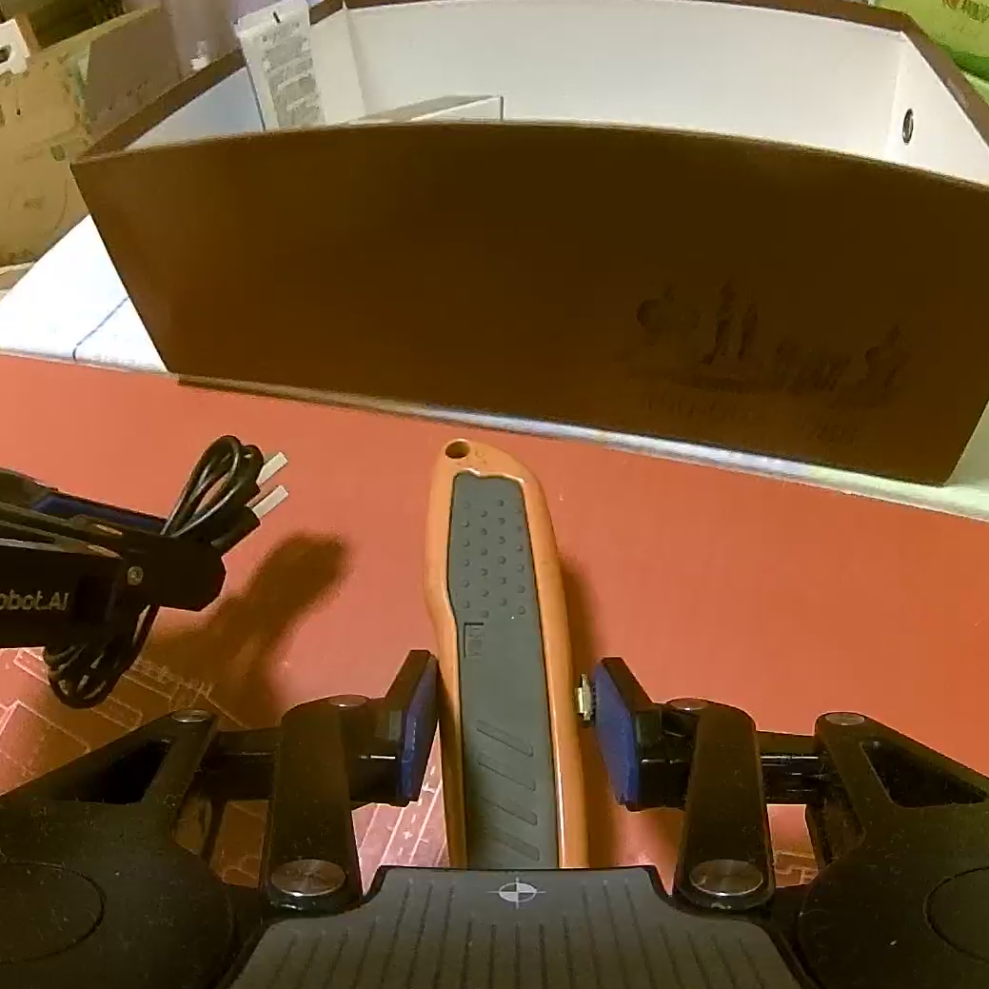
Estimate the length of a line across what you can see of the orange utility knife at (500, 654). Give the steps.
True span ≈ 2.6 cm
Opposite edges: (437, 660), (569, 649)
Span in pixels = √((569 - 437)² + (660 - 649)²) = 132 px
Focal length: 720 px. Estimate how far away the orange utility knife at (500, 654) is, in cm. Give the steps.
Distance from the camera = focal length × true span / span in pixels = 720 × 2.6 / 132 = 14.2 cm
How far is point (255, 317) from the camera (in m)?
0.259
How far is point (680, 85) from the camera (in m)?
0.354
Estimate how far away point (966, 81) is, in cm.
20.5
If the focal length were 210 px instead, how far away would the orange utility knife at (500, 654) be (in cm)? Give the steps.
Distance from the camera = focal length × true span / span in pixels = 210 × 2.6 / 132 = 4.1 cm
